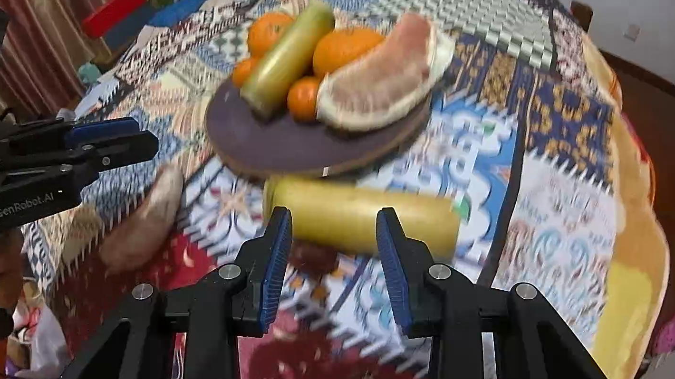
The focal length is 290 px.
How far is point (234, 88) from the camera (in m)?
0.273
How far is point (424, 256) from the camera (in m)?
0.085
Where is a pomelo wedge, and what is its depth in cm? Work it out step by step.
Pixel: (378, 89)
Edge pixels: (365, 54), (410, 110)
Size in pixels = √((410 − 365)² + (110 − 54)²) = 72 px
True size ≈ 5.2 cm
Depth = focal length × true size / size in pixels = 290 × 5.2 / 72 = 20.9 cm
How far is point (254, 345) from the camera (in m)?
0.126
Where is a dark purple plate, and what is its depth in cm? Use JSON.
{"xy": [251, 146], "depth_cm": 22.2}
